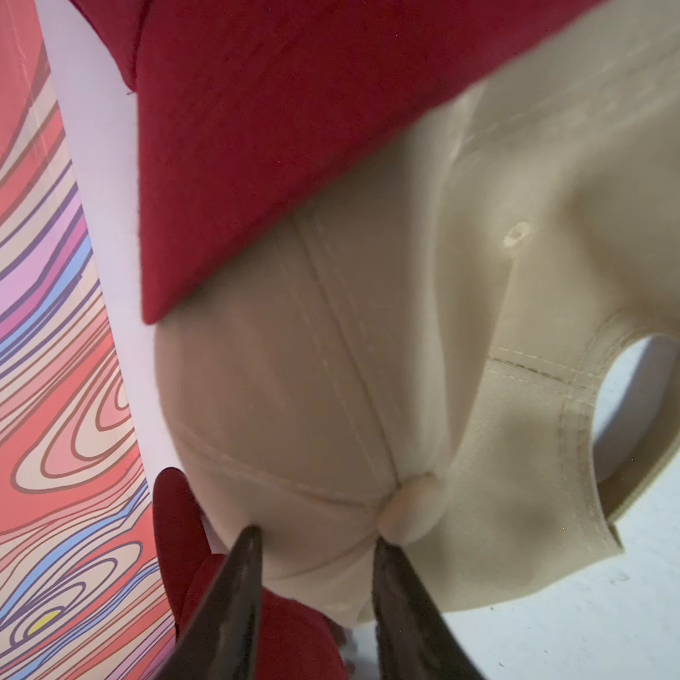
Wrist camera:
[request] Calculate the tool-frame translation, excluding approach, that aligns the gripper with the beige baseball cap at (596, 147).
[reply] 65 millimetres right / 84 millimetres up
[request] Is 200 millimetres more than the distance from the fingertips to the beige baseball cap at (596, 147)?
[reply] yes
